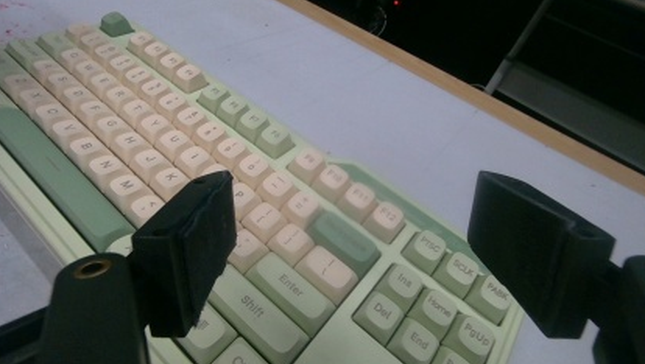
- Please determine how far apart point 203,350 and point 627,41 are. Report lengths in mm. No need to be exact. Digits only.
= 1639
- What distance is there between point 368,277 and point 142,147? Report lengths in mm. No need to be exact. Digits only.
= 145
- Point 167,120 further away than point 535,70?
= no
- Need depth of point 142,147 from the camera. Report lengths in mm. No need to be exact. Digits only.
= 193
